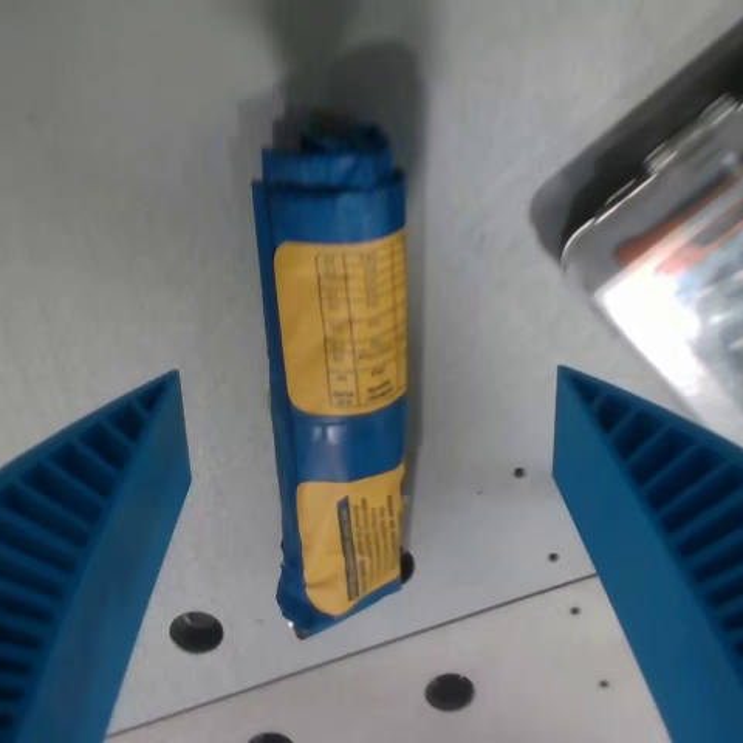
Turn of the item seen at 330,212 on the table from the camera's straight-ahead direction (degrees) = 3
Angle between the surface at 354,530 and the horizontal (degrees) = 10
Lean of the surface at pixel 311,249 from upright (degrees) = 66
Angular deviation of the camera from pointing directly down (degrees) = 26
